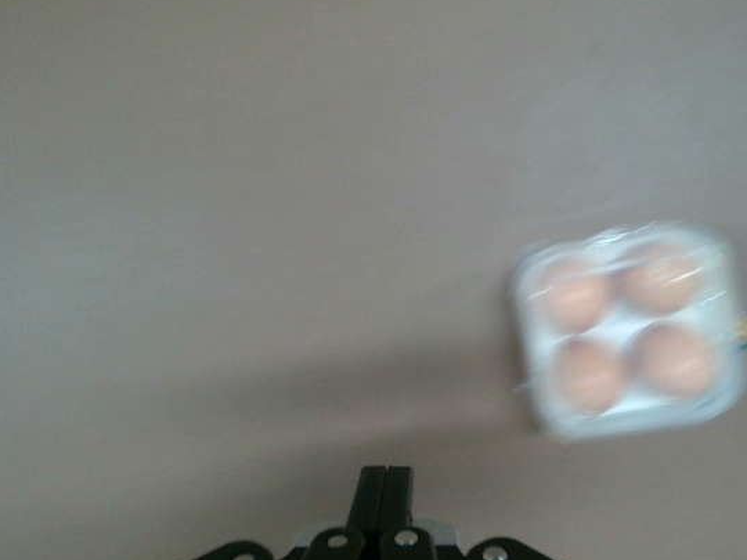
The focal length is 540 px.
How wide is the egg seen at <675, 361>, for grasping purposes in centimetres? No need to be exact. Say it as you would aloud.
four centimetres
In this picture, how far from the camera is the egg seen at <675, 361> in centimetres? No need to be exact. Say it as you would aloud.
twenty-seven centimetres
